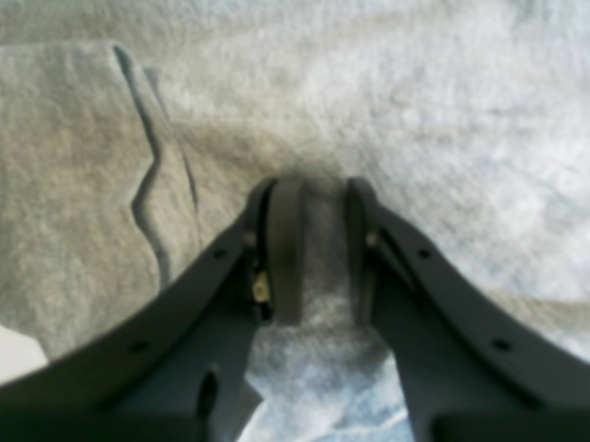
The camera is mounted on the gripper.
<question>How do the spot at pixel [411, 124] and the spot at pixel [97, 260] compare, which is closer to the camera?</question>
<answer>the spot at pixel [411, 124]</answer>
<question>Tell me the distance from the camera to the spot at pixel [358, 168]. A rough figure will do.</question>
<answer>119 mm</answer>
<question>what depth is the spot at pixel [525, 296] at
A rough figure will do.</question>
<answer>106 mm</answer>
